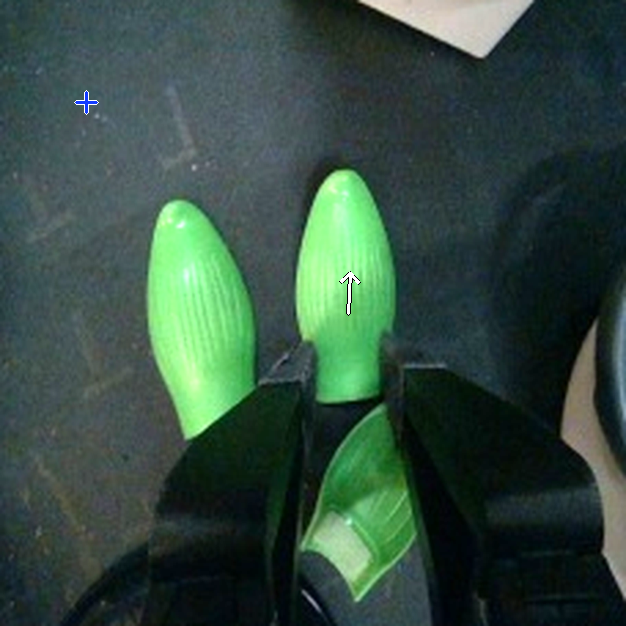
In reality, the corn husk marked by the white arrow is 30 mm wide.
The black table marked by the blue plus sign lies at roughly 138 mm from the camera.
